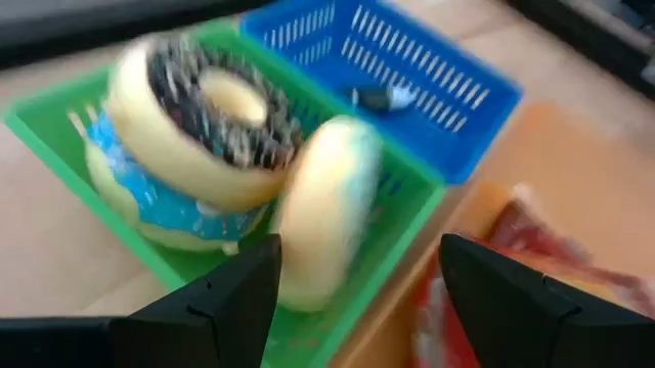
Camera's view: is rightward or leftward the way to push the blue-iced doughnut seen at (154, 199) so it ends up touching the pale doughnut seen at (322, 210)? Answer: Rightward
If you rotated this photo by 180 degrees, would the pale doughnut seen at (322, 210) be the lower of the two, compared with the chocolate-sprinkled doughnut seen at (210, 118)? Answer: No
Cropping away the half of the image with the chocolate-sprinkled doughnut seen at (210, 118), which half would be kept, left or right? Answer: Right
In a mirrored, selfie-style preview of this shot, which way from the blue-iced doughnut seen at (154, 199) is the pale doughnut seen at (322, 210): left or right? Answer: Left
